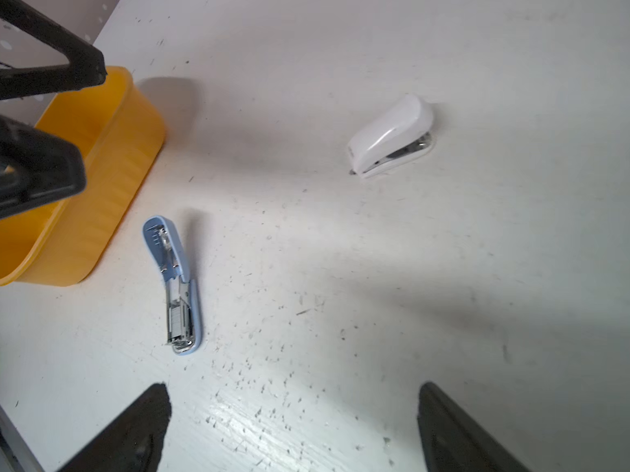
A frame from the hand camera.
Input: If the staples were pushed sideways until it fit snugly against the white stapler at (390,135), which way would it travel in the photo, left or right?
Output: Right
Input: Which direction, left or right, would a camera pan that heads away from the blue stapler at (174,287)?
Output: Right
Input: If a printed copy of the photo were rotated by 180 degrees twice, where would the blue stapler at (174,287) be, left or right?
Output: Left
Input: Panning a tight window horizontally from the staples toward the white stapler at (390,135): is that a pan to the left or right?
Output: Right
